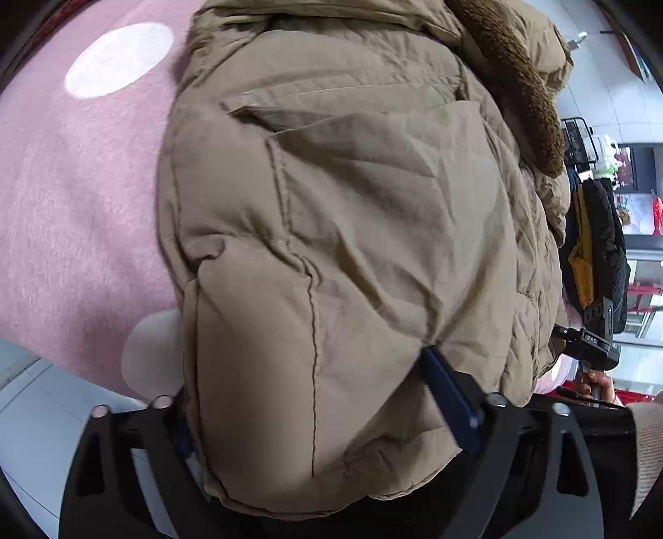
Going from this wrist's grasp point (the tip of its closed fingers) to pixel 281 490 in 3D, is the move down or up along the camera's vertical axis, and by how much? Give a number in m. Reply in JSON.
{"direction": "down", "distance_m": 0.042}

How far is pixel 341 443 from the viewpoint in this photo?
3.50 inches

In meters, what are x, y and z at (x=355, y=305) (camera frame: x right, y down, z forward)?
(0.008, 0.010, 0.090)

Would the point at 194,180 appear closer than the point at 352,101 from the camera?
Yes

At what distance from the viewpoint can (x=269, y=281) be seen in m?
0.077

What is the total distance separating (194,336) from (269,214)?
0.152 ft

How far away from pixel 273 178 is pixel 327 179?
2.0 cm

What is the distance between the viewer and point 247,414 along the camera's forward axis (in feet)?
0.220

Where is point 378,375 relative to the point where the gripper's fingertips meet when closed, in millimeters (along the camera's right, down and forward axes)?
(18, 4, -37)

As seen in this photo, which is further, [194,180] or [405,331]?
[405,331]

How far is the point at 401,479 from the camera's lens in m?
0.083

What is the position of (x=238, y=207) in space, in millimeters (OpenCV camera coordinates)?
(-29, -21, 74)

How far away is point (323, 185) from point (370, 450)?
0.376 feet

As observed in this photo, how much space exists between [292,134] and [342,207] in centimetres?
3.4

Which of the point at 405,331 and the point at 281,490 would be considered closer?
the point at 281,490

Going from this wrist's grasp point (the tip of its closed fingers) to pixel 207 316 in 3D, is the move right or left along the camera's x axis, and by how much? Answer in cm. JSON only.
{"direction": "left", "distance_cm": 3.8}

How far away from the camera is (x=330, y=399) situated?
85 millimetres

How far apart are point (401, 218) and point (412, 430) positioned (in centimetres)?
9.5

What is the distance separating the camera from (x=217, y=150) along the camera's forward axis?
0.072 m

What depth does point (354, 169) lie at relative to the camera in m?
0.089

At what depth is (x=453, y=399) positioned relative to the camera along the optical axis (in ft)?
0.254

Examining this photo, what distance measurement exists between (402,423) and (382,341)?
0.046 meters

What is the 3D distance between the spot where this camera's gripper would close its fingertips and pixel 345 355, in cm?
4.5

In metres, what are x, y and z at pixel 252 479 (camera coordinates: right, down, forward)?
(-0.027, 0.069, 0.064)

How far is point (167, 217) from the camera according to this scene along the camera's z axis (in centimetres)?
7.2
